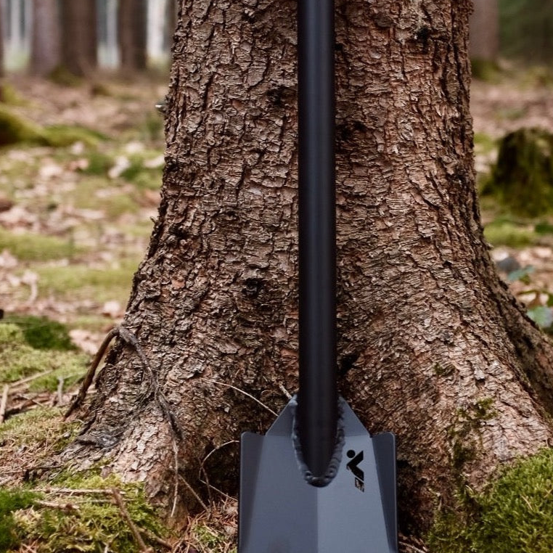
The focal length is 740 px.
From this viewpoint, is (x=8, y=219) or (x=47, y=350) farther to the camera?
(x=8, y=219)

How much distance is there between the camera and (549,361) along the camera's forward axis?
234 cm

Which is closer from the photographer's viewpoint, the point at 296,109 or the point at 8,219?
the point at 296,109

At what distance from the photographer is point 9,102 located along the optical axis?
33.4ft

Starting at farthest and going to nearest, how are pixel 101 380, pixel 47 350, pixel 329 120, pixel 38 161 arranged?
pixel 38 161
pixel 47 350
pixel 101 380
pixel 329 120

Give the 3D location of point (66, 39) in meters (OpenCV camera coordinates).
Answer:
(-4.35, -4.91, 15.50)

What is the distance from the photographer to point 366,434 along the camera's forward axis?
1.96 metres

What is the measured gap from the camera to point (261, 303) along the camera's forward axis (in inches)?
81.2

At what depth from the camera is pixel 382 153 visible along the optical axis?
2016 millimetres

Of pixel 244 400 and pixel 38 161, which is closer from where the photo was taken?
pixel 244 400

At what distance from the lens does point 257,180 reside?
2013mm

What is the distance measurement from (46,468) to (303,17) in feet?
4.49

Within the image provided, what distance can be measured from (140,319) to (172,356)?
0.54 feet

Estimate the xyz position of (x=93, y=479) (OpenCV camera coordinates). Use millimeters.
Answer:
(-468, 518, 1908)

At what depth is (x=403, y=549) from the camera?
197 cm

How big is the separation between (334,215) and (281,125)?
32 centimetres

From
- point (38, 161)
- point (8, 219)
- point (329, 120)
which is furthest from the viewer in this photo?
point (38, 161)

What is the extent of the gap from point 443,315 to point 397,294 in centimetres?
14

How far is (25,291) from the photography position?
4411mm

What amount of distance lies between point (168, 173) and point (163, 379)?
592 mm

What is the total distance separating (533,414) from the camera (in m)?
2.01

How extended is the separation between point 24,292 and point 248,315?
2716mm

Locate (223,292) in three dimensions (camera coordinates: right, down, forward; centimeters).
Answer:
(-15, 4, 207)
